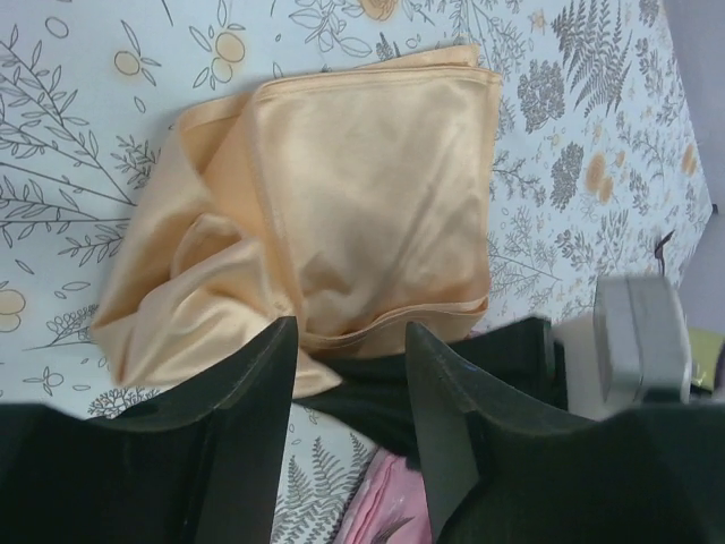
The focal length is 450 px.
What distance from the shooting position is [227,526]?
2.94 inches

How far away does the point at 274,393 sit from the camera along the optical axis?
0.371 feet

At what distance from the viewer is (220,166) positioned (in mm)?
191

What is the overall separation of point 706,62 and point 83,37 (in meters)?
0.622

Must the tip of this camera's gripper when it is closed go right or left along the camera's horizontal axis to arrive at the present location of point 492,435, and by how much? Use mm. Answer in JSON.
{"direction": "right", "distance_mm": 20}

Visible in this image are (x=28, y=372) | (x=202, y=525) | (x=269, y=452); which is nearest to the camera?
(x=202, y=525)

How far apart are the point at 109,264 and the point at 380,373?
5.19 inches

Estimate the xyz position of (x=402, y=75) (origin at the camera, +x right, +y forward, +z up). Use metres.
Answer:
(0.027, 0.242, 0.110)

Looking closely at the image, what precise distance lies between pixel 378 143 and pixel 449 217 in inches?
2.98

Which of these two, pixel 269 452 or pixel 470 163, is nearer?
pixel 269 452

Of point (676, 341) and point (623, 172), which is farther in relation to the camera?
point (623, 172)

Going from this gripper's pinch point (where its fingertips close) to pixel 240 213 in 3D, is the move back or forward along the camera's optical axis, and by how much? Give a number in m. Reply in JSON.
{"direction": "forward", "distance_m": 0.048}

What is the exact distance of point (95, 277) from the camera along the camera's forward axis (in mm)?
176

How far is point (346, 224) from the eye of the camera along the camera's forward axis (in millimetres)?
248

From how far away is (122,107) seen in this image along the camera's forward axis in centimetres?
16.5

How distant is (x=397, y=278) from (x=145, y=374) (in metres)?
0.162

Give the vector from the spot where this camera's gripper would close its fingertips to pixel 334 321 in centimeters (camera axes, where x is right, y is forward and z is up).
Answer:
(-1.0, 10.9, -0.8)

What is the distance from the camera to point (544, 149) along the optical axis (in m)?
0.366

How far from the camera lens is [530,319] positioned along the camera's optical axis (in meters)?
0.206

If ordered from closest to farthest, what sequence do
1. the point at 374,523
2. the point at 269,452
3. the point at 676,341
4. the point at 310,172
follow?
the point at 269,452 < the point at 676,341 < the point at 310,172 < the point at 374,523

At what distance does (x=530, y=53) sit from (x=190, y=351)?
0.306 meters

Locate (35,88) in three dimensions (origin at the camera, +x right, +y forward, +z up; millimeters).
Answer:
(-107, 148, 63)

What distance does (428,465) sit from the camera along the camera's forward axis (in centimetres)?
10.5

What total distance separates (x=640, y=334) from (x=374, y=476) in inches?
9.05

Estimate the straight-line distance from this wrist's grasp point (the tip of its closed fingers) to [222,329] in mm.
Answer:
57

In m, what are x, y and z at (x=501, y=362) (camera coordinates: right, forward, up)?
(0.065, 0.197, -0.038)

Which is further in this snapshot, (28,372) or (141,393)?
(141,393)
